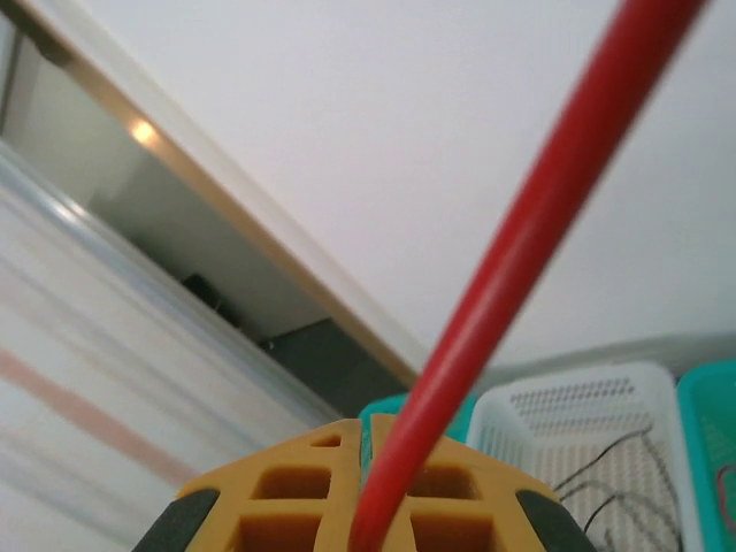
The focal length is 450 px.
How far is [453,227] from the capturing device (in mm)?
615

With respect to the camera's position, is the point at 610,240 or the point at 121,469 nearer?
the point at 610,240

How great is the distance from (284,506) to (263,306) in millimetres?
3819

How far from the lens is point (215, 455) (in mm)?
846

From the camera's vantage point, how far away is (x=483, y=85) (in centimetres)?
46.7

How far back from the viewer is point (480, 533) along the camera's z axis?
60mm

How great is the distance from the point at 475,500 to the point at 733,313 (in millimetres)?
655

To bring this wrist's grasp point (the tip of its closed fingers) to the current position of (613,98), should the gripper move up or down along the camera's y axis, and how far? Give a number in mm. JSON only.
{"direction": "up", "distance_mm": 47}

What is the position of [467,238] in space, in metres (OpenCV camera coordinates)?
(0.140, -0.047, 0.622)

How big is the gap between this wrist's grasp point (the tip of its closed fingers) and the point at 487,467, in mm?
30

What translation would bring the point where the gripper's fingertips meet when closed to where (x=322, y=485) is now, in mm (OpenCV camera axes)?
(-8, 0, -21)

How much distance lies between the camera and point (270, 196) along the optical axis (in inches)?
28.10

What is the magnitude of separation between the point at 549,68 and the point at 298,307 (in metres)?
3.29

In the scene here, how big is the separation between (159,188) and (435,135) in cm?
299.2

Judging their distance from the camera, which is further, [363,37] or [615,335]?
[615,335]

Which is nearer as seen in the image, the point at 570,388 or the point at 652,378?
the point at 652,378

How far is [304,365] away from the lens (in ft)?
11.43

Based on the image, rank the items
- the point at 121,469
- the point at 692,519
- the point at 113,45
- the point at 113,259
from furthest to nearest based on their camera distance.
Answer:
1. the point at 113,259
2. the point at 121,469
3. the point at 113,45
4. the point at 692,519

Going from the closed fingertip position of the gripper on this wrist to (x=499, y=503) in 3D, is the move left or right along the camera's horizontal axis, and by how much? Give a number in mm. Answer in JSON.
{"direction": "right", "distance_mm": 18}

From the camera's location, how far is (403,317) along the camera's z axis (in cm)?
81.1

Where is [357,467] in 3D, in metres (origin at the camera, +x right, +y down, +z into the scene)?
(-0.001, 0.030, 0.070)

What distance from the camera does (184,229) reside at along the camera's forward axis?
3.36 meters

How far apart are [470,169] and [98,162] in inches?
129.39

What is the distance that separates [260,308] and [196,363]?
9.918 ft

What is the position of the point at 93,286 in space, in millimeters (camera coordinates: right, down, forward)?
(-472, 24, 782)

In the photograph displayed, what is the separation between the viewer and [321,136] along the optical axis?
0.59m

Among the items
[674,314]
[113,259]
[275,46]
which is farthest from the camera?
[113,259]
